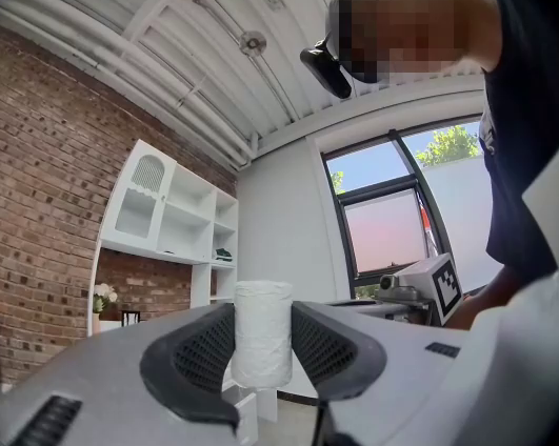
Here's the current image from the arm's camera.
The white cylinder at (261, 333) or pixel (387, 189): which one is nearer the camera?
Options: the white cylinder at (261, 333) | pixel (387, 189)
the white cylinder at (261, 333)
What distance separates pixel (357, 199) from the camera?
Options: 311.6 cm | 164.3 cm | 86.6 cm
164.3 cm
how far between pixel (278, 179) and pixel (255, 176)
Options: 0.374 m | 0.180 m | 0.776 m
0.374 m
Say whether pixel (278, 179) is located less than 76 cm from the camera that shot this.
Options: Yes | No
No
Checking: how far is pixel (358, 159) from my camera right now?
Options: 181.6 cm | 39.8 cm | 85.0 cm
181.6 cm
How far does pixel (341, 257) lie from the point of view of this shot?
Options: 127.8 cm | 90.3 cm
127.8 cm
